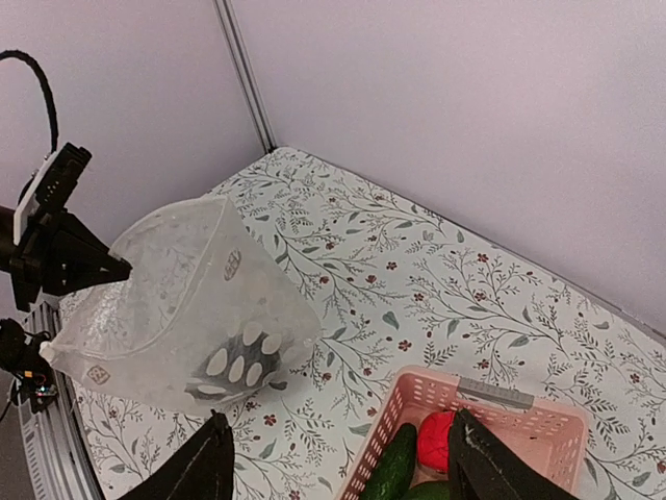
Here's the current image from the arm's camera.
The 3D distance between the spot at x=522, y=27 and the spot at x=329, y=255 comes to 44.7 cm.
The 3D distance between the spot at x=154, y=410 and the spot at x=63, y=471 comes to 21.4 cm.
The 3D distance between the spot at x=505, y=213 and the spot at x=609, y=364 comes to 27.6 cm.
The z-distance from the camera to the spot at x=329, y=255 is 59.4 cm.
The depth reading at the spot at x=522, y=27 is 31.2 cm.
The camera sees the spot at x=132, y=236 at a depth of 28.3 cm.
